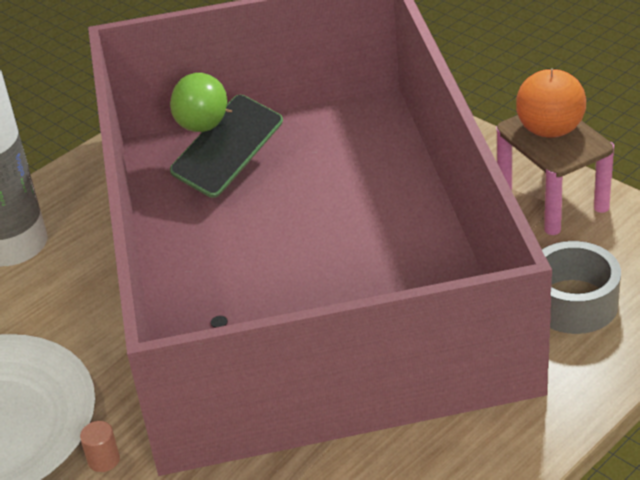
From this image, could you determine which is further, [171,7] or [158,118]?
[171,7]

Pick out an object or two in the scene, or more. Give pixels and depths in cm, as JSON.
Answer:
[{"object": "phone", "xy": [226, 146], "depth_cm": 163.8}]

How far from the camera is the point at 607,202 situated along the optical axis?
155.3cm

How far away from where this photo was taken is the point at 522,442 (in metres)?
1.303

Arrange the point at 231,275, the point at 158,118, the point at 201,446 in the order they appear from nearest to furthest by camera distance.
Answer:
the point at 201,446 < the point at 231,275 < the point at 158,118

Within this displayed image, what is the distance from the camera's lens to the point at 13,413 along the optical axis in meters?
1.387

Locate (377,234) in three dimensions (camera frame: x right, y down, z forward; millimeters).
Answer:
(68, -6, 1561)

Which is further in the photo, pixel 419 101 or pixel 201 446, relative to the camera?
pixel 419 101

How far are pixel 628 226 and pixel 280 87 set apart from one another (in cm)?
50.0

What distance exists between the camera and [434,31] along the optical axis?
3.223 meters

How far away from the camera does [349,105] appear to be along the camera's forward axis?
5.814 ft

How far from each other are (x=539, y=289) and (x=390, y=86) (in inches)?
23.82

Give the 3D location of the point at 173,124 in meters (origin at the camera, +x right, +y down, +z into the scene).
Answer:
(-0.194, -0.153, 1.760)

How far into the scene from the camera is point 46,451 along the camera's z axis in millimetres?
1335

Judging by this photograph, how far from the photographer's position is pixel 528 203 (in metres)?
1.585

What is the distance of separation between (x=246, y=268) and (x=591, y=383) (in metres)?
0.420

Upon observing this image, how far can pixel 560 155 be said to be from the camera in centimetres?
150.2

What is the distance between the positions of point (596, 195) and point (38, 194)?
69.4 cm
